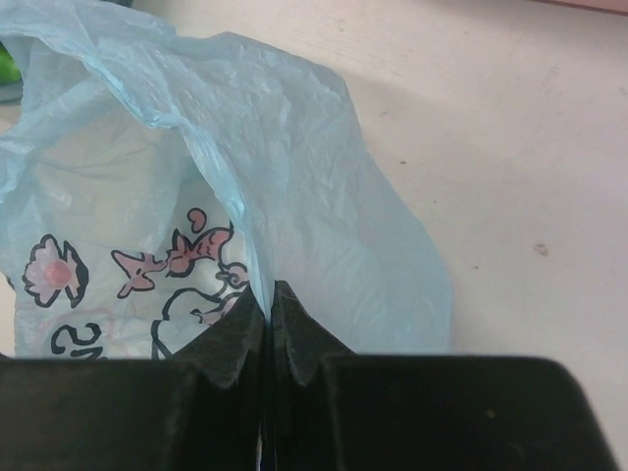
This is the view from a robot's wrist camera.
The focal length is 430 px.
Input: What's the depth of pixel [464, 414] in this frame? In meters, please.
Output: 0.031 meters
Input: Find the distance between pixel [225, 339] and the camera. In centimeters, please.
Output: 8.7 centimeters
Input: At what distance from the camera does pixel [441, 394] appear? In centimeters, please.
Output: 3.2 centimeters
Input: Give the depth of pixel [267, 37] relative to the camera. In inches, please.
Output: 15.3 inches
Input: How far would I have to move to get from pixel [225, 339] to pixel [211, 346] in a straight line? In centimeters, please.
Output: 0.5 centimeters
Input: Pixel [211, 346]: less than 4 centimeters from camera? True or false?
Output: false
